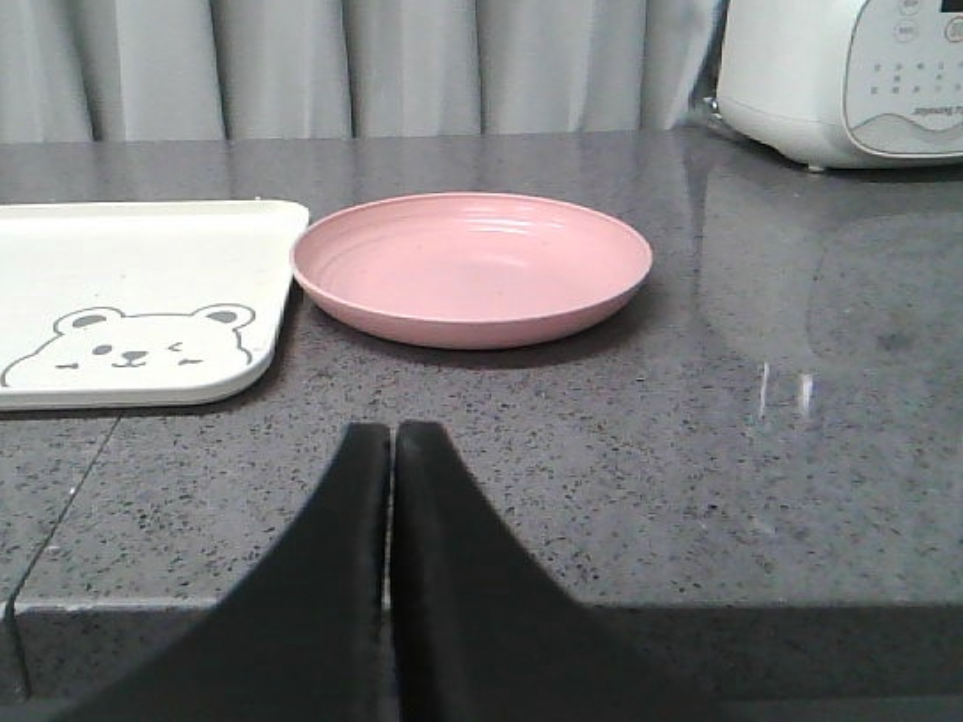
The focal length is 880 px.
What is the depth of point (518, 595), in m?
0.077
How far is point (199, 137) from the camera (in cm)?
87.7
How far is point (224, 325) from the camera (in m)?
0.451
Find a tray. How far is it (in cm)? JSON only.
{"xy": [133, 304], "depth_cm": 48.0}
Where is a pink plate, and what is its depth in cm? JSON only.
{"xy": [453, 270], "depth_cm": 51.0}
